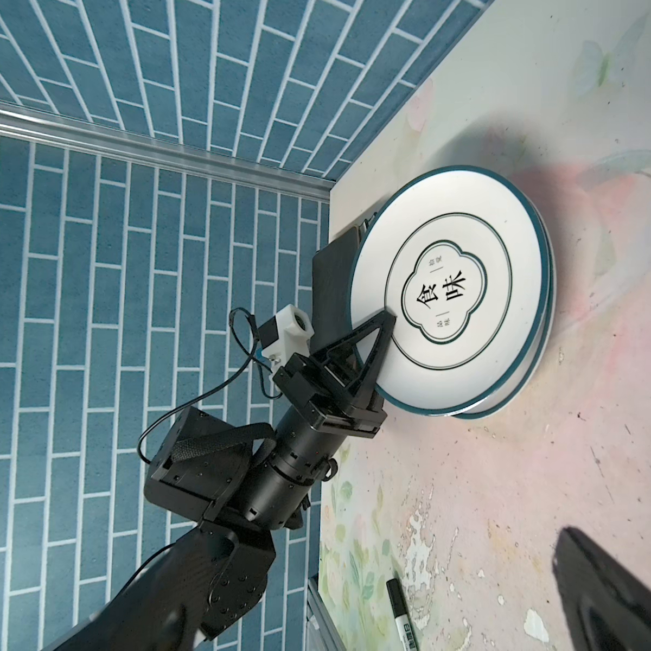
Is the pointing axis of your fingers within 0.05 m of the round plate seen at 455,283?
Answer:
No
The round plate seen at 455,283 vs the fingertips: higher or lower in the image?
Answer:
Higher
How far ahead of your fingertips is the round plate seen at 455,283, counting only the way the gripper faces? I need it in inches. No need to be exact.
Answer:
8
